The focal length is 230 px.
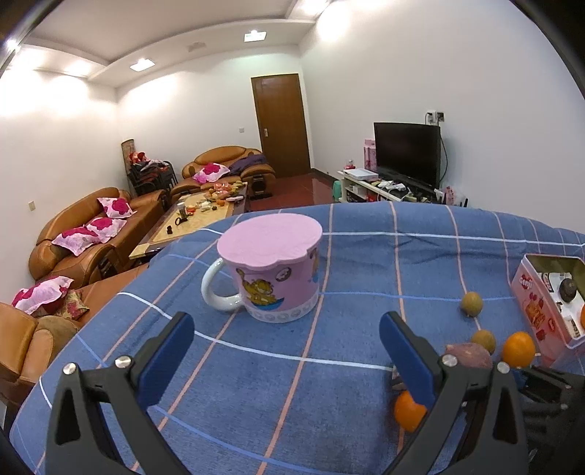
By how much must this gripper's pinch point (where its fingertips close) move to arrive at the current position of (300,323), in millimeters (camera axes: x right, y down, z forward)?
(14, 39, 84)

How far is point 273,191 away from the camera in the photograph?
10.963ft

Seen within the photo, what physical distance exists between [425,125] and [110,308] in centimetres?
175.5

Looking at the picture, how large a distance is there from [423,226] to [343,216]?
112mm

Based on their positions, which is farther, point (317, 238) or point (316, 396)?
point (317, 238)

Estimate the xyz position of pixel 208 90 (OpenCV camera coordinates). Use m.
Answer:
(-1.388, -2.846, 3.093)

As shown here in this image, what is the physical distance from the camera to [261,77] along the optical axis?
3168 mm

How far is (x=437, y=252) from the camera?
0.240 meters

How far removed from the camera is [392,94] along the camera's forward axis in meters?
1.490

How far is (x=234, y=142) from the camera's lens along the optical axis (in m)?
3.636

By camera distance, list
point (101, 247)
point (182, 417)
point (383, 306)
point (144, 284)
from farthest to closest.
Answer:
point (101, 247) > point (144, 284) > point (383, 306) > point (182, 417)

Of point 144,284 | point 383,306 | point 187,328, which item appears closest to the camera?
point 187,328

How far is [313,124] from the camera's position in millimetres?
3577

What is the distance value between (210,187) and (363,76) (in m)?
2.200

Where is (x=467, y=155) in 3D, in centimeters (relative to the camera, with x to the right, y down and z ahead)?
(117.4, -61.2, 100.0)

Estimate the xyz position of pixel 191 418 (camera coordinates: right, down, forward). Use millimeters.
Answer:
(-75, 134, 128)

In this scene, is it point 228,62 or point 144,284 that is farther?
point 228,62

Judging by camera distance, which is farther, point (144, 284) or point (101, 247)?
point (101, 247)

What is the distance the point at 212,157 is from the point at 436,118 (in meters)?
3.209

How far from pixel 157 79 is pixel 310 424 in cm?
482.3

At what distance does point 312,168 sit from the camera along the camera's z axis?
419.2 centimetres

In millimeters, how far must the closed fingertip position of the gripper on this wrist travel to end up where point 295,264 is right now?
60

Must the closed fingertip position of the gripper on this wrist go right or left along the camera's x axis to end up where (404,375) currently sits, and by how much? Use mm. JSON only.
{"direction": "right", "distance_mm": 49}

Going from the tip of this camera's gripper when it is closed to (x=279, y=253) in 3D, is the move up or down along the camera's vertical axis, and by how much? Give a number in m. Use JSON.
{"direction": "up", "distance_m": 0.032}

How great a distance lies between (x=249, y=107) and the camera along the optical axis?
11.184 feet

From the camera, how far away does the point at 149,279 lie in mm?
258

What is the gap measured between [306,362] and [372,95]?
2474 millimetres
